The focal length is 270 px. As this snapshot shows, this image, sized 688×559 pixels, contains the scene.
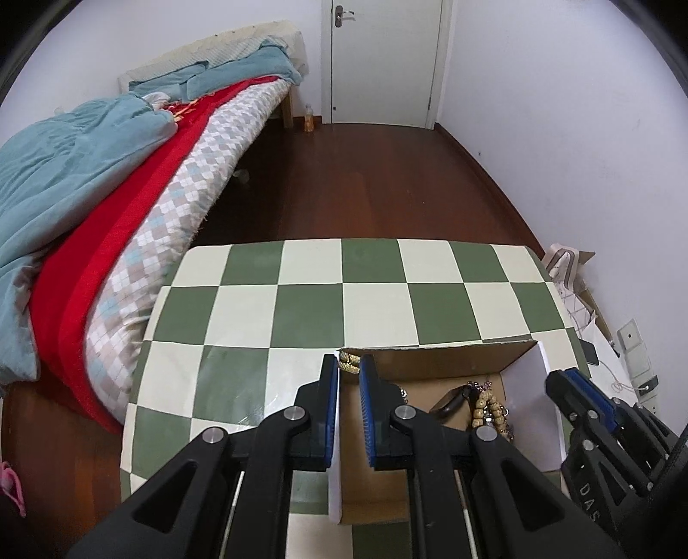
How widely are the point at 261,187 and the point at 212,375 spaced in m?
1.22

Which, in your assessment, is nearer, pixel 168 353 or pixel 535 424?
pixel 535 424

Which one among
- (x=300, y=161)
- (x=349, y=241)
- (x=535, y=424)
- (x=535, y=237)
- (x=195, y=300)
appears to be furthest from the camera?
(x=300, y=161)

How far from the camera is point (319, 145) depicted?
61.77 inches

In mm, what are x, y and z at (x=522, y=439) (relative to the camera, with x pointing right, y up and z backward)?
(169, -141, -181)

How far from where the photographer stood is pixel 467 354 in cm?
19.8

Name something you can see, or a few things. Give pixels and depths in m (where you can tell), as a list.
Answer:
- open cardboard box (434, 357): 0.199 m
- green-and-cream checkered bench (301, 301): 0.291 m
- wooden bead bracelet (490, 409)

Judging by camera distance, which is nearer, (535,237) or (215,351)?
(215,351)

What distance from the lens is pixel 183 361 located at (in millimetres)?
240

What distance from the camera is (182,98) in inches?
43.08

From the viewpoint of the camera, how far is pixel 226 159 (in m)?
0.57

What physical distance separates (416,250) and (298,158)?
1.39 metres

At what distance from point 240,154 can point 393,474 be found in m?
0.80

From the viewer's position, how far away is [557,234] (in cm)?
81.3

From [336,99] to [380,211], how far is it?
1.30 meters

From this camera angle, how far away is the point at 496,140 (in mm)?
1123

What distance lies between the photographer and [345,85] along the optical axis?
5.164 ft

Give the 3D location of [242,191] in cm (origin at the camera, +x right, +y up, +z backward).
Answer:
(-53.7, 51.7, -121.6)
